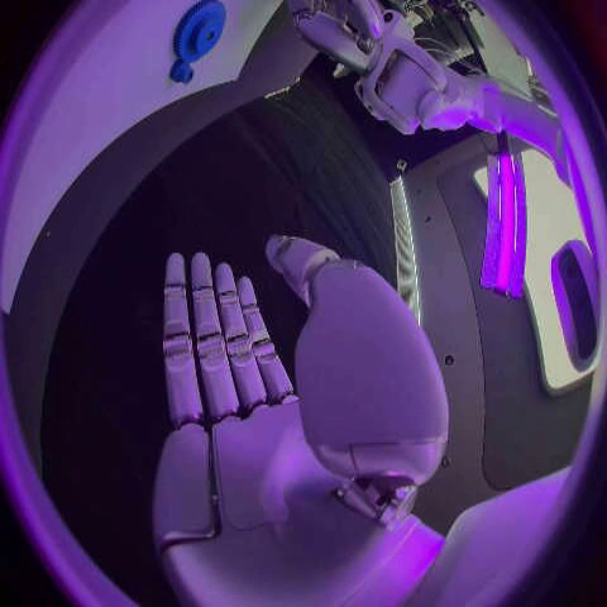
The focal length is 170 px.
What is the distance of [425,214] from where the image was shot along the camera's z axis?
1.744 m
